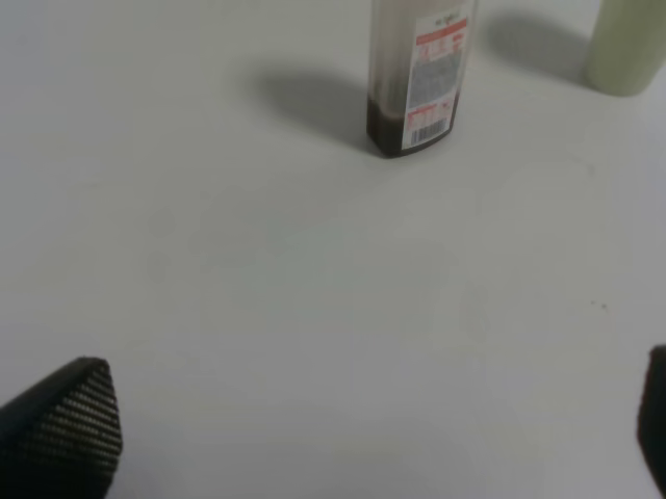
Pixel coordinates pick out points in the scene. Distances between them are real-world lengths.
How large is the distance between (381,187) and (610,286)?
0.520 ft

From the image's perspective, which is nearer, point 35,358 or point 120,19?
point 35,358

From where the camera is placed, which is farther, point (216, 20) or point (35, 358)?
point (216, 20)

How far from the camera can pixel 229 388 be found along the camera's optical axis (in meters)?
0.35

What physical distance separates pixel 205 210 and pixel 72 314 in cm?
10.7

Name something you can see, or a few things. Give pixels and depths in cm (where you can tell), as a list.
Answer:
- cup (626, 47)
- bottle (416, 84): 39.6 cm

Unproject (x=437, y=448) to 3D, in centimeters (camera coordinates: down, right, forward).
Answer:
(10.4, 5.4, 32.5)

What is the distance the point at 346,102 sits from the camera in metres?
0.50

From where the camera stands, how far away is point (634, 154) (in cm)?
46.0

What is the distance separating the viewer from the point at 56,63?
0.53 m

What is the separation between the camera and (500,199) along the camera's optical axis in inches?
17.07

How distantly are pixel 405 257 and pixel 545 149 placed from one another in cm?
14.8

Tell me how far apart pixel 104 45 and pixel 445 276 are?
1.173 ft

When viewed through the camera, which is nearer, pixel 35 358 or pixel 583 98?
pixel 35 358

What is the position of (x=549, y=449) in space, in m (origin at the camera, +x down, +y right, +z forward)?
(0.103, 0.110, 0.324)

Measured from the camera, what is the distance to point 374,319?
37.3 centimetres

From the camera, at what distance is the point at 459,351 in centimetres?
36.1

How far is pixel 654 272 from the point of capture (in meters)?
0.39
